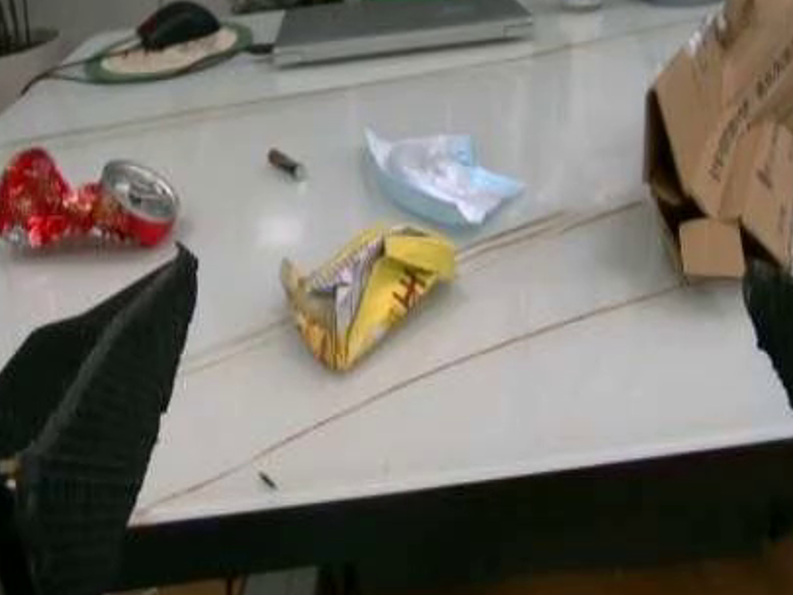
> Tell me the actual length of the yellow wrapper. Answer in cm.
9.6
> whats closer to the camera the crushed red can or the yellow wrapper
yellow wrapper
